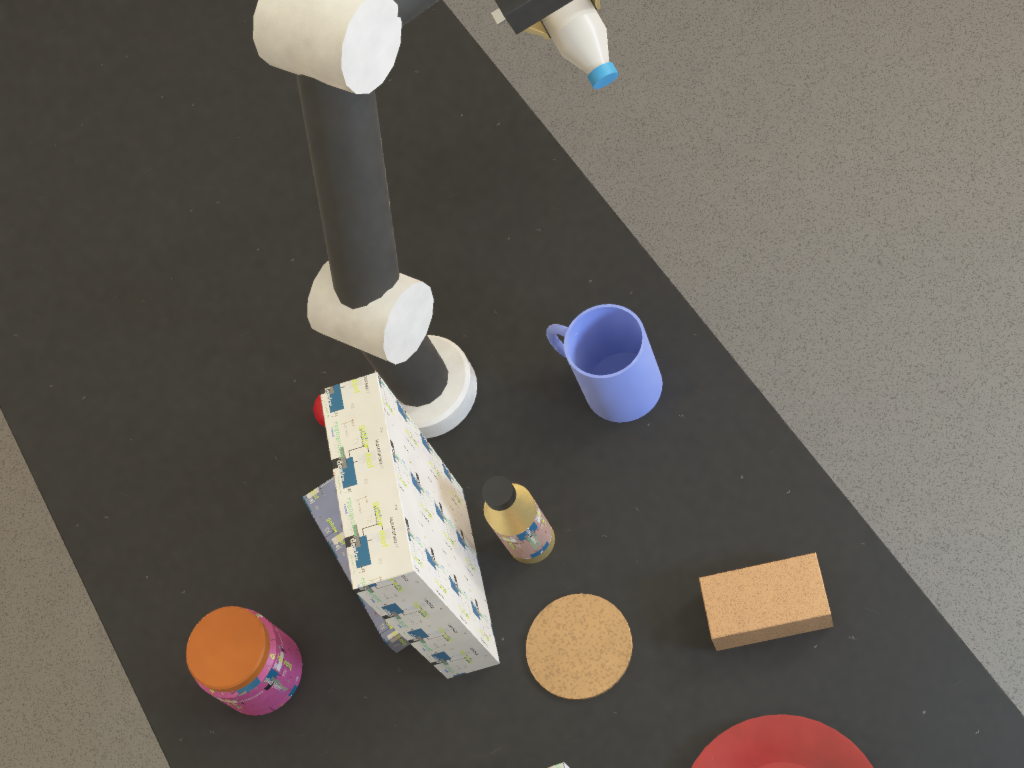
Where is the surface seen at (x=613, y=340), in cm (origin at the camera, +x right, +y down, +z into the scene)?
(10.4, -4.5, 159.2)

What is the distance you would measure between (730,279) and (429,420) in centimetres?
108.9

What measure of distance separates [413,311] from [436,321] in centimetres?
22.5

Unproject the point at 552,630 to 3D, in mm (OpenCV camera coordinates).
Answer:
(39, 240, 1504)

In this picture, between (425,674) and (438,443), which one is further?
(438,443)

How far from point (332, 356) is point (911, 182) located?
1255 millimetres

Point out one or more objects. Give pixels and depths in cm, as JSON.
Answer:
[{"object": "jar", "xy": [244, 660], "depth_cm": 146.9}, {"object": "box", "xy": [406, 528], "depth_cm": 128.1}]

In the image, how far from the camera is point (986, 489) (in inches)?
91.09

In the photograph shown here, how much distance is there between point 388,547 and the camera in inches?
50.25

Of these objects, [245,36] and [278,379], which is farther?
[245,36]

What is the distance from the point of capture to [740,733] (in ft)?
4.61

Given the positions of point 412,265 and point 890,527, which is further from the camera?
point 890,527

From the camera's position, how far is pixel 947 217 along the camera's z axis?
2.52m

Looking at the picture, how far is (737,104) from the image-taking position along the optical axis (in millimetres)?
2718

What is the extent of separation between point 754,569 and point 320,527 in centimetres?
44.2

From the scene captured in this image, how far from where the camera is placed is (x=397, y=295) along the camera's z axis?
143.7cm

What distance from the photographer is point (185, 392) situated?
5.688 feet

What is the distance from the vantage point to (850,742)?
1.38m
